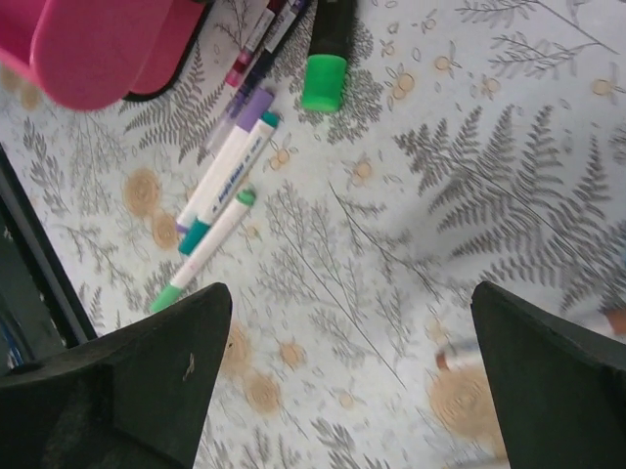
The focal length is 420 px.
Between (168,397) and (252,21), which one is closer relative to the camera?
(168,397)

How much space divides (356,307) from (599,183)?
156mm

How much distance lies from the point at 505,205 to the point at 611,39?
0.102 m

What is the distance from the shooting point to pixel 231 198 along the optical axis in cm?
31.8

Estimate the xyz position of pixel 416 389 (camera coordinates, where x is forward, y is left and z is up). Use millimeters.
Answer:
(252, -63, -95)

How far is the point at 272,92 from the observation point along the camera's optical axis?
305 millimetres

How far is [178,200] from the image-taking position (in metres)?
0.342

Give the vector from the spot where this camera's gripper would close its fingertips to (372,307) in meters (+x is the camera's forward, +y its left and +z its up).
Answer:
(0.118, -0.024, -0.026)

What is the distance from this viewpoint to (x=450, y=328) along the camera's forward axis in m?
0.244

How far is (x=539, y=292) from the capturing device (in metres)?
0.222

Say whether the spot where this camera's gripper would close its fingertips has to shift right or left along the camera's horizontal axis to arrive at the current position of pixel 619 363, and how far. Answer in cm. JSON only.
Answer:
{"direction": "right", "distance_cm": 4.1}

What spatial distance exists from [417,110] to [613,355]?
0.677ft

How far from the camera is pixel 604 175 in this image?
0.209 m

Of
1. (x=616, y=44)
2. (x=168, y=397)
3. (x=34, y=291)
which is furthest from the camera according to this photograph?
(x=34, y=291)

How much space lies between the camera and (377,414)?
263mm

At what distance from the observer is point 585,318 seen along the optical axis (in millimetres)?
212

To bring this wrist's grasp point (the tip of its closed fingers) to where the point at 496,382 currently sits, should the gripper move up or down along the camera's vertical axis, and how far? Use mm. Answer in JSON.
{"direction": "down", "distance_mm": 24}

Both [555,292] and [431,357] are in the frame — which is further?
[431,357]

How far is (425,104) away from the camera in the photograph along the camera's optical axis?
0.254 meters

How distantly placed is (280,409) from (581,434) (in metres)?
0.248

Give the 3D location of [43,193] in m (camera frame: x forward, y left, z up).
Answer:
(0.416, 0.249, 0.038)

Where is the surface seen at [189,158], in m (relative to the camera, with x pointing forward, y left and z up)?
(0.337, 0.094, 0.058)

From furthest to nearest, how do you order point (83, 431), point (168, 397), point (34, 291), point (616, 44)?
point (34, 291) > point (616, 44) > point (168, 397) > point (83, 431)

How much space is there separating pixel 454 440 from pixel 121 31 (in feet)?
0.898

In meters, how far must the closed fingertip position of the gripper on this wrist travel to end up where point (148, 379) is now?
0.074

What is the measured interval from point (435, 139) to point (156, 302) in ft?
0.782

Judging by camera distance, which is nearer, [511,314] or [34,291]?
[511,314]
